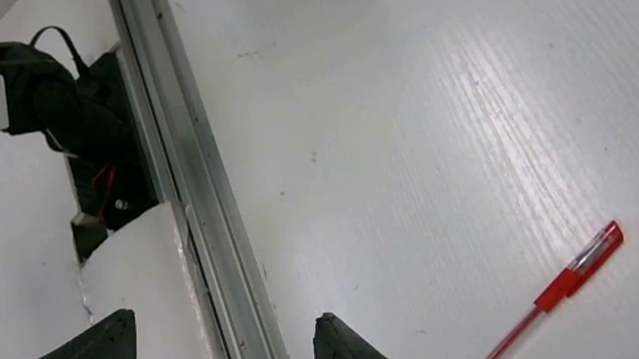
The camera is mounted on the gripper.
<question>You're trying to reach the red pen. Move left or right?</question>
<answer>right</answer>
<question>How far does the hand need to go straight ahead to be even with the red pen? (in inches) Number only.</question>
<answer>4.9</answer>
